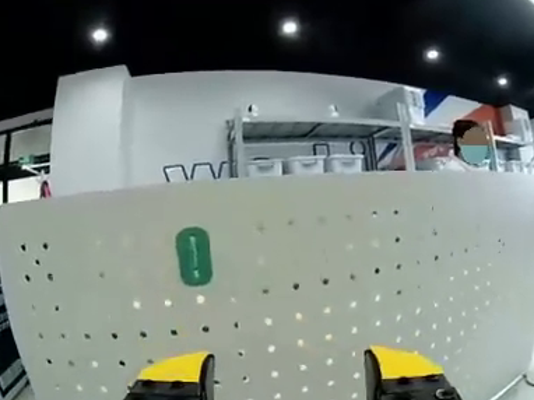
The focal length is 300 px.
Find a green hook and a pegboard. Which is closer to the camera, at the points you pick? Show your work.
Green hook: pixel (193, 256), depth ≈ 21.5 cm
Pegboard: pixel (389, 279), depth ≈ 26.0 cm
Compare the depths: 21.5 < 26.0
Closer: green hook
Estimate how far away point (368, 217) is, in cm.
25.4
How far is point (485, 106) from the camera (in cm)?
374.1
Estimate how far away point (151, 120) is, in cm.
243.2
